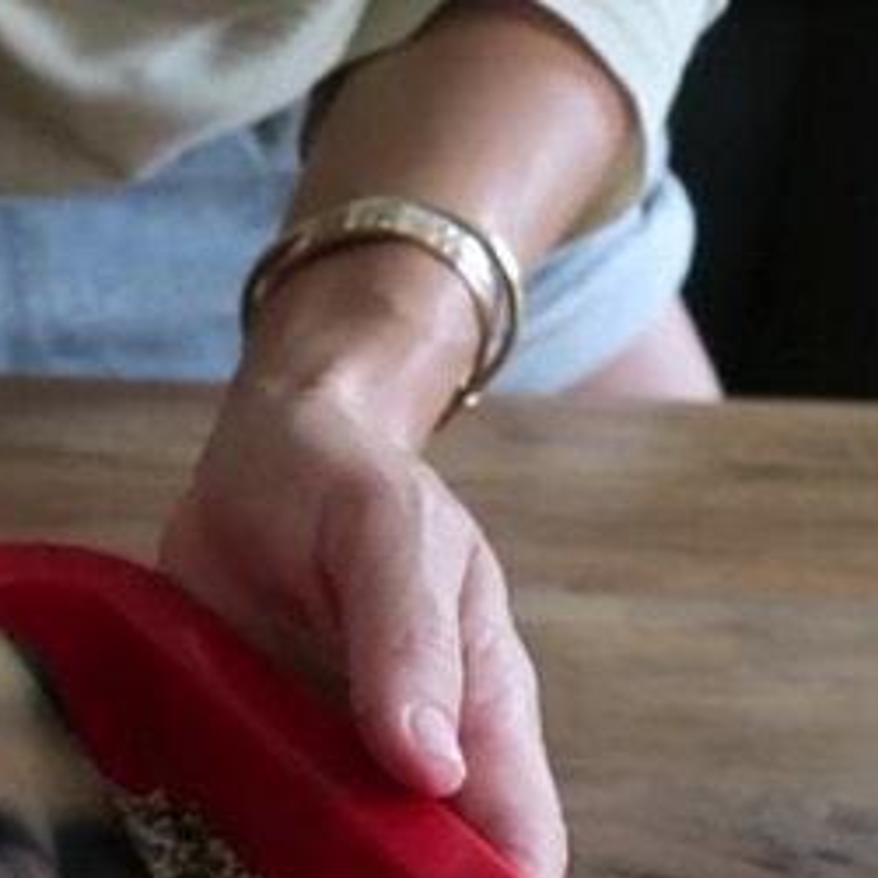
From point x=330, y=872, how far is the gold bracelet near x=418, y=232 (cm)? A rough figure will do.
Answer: Roughly 25 centimeters
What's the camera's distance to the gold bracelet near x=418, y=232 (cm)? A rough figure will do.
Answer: Roughly 108 centimeters
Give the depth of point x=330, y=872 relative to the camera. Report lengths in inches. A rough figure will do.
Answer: Roughly 35 inches
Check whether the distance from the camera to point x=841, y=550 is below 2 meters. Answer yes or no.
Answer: Yes
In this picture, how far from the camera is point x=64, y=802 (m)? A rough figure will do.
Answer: Roughly 0.89 meters
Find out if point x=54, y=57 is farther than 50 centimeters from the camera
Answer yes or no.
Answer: Yes
